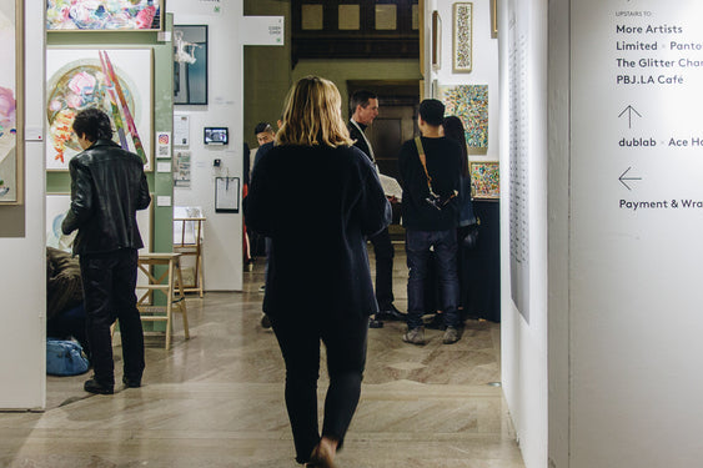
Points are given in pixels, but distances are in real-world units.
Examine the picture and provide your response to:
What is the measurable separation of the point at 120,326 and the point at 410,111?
11.4 metres

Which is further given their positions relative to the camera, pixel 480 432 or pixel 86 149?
pixel 86 149

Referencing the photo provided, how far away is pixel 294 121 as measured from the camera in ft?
11.8

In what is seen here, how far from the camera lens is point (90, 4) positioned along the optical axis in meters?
6.92

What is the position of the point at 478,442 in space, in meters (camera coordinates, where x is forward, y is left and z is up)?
(4.33, -0.58, -0.95)

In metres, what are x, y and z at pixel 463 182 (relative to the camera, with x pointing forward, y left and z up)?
(6.69, -0.79, 0.36)

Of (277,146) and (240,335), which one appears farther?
(240,335)

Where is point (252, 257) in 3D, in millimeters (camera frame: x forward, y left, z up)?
(13095, 1366, -328)

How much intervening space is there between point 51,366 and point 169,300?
109 cm

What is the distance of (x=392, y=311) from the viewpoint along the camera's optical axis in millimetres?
7742

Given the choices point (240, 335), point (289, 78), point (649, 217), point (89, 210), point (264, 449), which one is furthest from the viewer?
point (289, 78)

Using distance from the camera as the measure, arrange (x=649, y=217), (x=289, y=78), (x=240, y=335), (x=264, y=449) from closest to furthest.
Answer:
(x=649, y=217)
(x=264, y=449)
(x=240, y=335)
(x=289, y=78)

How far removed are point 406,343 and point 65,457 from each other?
3085 mm

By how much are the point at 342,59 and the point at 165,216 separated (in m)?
9.23

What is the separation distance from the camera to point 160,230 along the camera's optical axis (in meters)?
7.21

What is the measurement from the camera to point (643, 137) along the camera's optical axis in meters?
3.11

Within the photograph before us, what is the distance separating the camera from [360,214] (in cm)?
363

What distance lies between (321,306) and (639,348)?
3.82 feet

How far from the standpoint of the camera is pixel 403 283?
9.64m

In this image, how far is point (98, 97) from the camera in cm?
700

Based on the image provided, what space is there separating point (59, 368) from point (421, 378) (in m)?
2.20

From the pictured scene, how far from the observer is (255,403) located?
5.03 m

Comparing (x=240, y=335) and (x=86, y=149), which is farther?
(x=240, y=335)
